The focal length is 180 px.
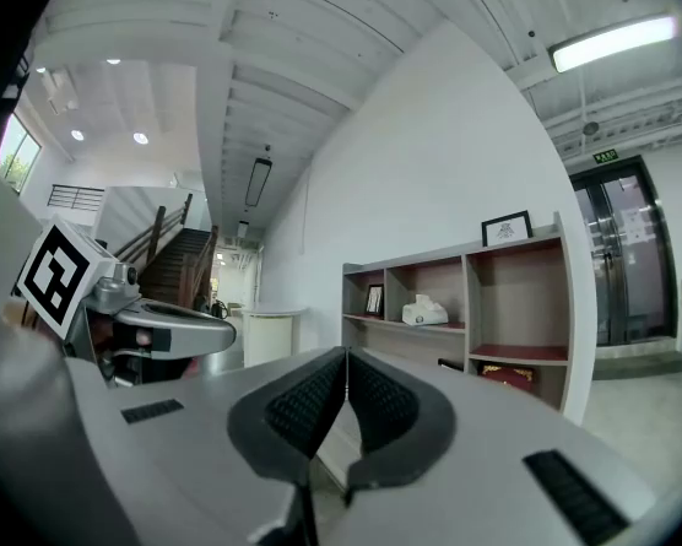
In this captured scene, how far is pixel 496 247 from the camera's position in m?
0.369

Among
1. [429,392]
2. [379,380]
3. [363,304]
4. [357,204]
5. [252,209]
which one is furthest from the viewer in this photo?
[252,209]

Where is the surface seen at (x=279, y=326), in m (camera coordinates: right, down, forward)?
(-0.399, 0.350, 1.151)

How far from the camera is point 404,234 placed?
2.597ft

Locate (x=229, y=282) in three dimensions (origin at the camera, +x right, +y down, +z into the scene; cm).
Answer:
(-300.5, 29.6, 463.0)

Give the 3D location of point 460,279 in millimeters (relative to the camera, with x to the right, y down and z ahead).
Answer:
(408, 26, 562)

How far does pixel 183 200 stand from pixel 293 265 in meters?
5.840

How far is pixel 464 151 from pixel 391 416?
832 millimetres

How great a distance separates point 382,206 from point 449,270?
20.11 inches

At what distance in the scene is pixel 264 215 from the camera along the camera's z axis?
3.806m

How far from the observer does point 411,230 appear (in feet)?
2.484

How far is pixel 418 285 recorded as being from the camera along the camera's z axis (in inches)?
27.99

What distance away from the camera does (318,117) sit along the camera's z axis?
1526 millimetres

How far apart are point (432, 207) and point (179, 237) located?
20.952ft

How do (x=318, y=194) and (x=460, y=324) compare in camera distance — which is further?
(x=318, y=194)

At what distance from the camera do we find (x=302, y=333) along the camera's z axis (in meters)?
1.752

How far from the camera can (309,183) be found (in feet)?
6.613

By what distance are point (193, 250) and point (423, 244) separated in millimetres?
5881

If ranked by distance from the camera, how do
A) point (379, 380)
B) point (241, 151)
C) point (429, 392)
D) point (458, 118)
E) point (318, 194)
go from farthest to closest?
1. point (241, 151)
2. point (318, 194)
3. point (458, 118)
4. point (379, 380)
5. point (429, 392)

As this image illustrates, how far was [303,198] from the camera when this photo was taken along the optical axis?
2142 mm

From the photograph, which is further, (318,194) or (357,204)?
(318,194)

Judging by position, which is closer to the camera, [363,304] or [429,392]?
[429,392]

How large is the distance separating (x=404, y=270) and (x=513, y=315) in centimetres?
43.5
